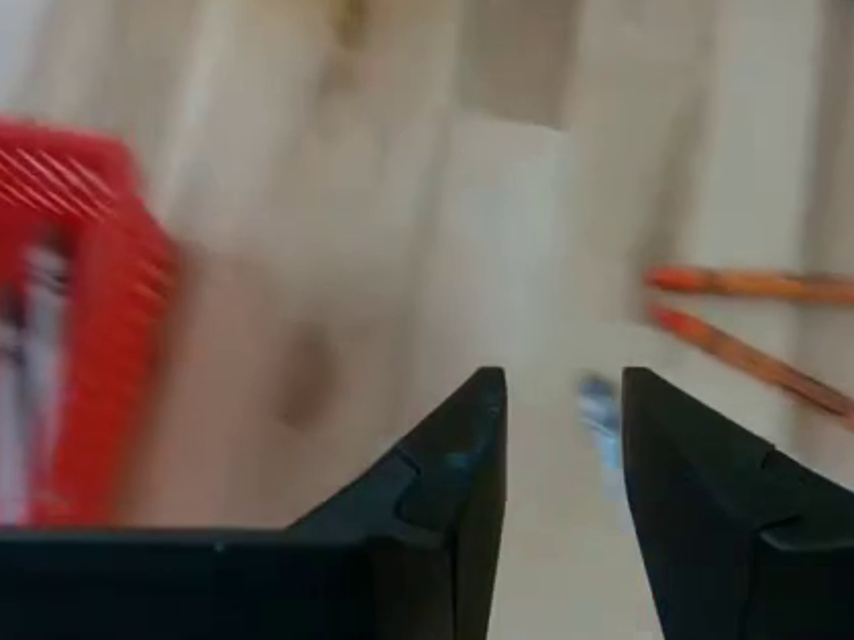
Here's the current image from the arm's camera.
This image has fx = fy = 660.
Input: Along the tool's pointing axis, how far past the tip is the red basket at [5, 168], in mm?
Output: 86mm ahead.
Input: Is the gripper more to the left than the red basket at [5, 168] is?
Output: No
